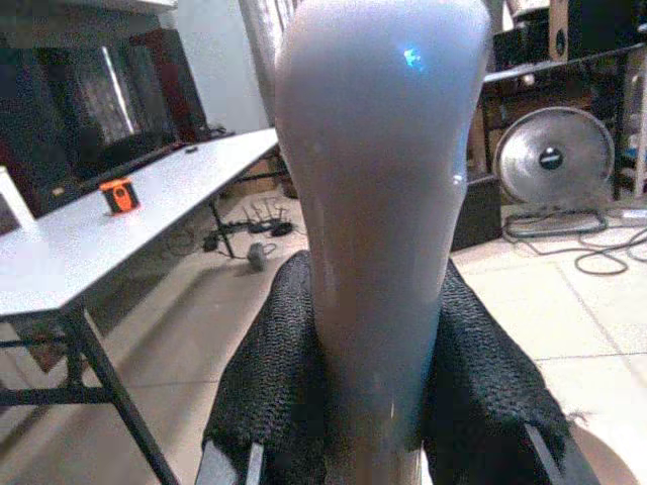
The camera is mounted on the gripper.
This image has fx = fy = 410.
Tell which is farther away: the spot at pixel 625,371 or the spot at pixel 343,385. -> spot at pixel 625,371
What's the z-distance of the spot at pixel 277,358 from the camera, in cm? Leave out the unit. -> 6.3
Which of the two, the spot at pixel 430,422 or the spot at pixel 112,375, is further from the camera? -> spot at pixel 112,375
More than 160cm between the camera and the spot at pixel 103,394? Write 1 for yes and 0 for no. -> 0
